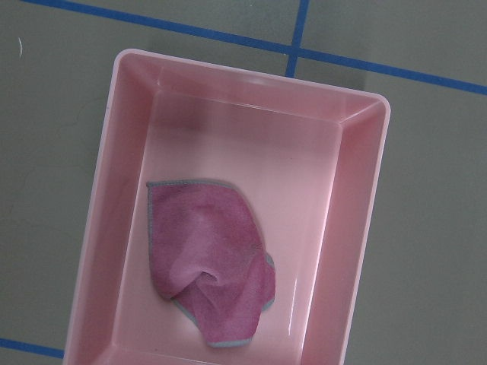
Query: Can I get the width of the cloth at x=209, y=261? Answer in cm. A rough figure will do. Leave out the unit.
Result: 14
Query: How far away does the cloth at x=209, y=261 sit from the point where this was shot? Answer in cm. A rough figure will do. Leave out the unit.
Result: 39
